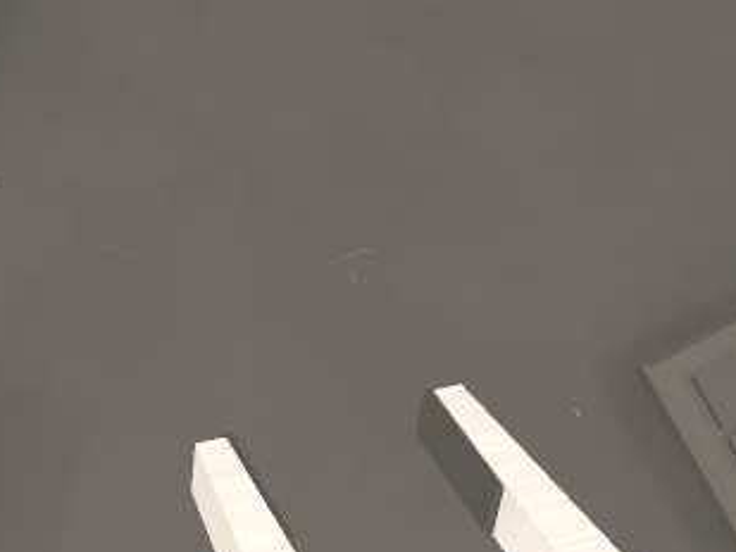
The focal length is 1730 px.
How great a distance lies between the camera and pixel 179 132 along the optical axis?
49.2 centimetres

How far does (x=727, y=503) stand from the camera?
468 millimetres

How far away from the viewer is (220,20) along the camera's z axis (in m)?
0.50

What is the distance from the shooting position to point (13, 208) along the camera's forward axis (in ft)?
1.59
